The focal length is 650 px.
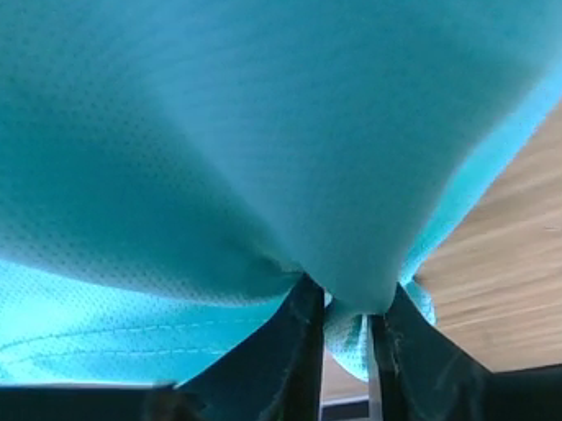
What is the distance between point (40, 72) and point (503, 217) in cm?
8.3

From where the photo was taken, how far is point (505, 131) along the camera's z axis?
0.294 ft

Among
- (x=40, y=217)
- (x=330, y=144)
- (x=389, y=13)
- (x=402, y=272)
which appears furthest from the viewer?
(x=402, y=272)

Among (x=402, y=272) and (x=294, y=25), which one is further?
(x=402, y=272)

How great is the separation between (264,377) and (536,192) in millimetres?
59

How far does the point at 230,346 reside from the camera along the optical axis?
164mm

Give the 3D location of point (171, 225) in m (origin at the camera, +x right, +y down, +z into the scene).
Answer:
(-0.020, 0.003, 0.122)

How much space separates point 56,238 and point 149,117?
38mm

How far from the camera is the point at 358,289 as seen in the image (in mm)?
128

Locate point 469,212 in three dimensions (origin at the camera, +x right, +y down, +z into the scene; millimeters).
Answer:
(36, 0, 118)

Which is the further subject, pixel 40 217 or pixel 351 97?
pixel 40 217

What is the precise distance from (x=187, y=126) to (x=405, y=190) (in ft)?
0.12

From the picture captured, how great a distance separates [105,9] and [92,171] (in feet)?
0.11

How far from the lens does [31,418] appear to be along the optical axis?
0.04m

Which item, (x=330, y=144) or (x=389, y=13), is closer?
(x=389, y=13)

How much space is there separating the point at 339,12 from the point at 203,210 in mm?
55

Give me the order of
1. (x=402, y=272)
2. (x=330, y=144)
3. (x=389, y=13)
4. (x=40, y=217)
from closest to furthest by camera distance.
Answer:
(x=389, y=13), (x=330, y=144), (x=40, y=217), (x=402, y=272)

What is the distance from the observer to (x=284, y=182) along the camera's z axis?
104 millimetres

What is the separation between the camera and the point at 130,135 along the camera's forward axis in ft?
0.33

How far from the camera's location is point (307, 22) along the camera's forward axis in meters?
0.07

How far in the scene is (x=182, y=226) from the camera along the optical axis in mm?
123

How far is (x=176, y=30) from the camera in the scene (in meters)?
0.08

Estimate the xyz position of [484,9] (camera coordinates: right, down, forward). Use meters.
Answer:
(0.023, -0.023, 0.070)
